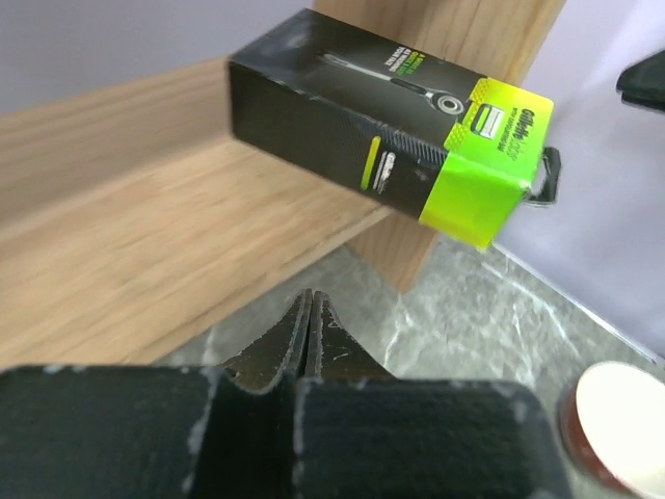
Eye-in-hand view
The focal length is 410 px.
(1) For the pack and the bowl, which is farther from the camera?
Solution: bowl
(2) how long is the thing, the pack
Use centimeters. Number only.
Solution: 20.1
